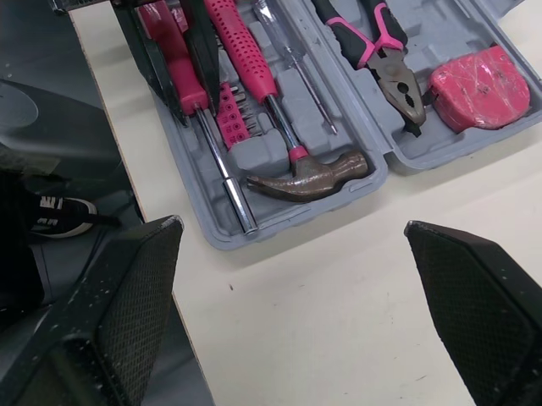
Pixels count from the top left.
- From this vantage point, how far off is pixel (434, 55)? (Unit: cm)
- 23.8 centimetres
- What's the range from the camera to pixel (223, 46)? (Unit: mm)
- 245 millimetres
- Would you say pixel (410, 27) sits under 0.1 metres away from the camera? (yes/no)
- no
